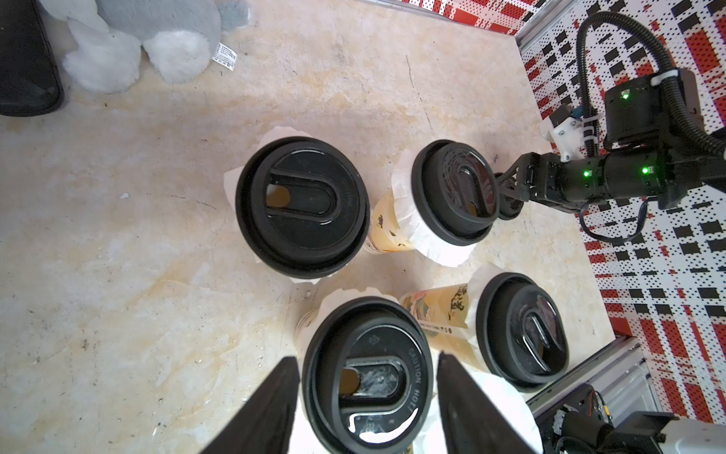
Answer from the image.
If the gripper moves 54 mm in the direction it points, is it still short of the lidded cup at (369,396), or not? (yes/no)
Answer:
no
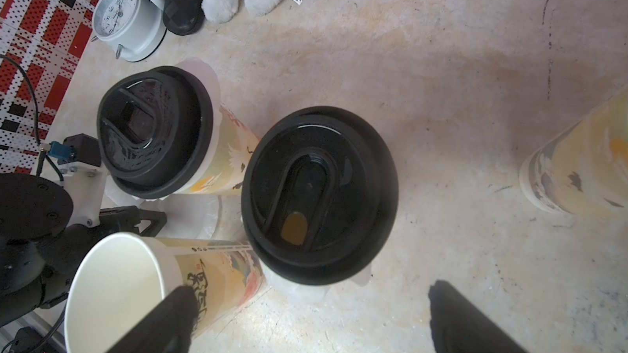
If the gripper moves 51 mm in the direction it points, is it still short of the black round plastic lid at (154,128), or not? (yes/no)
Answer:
yes
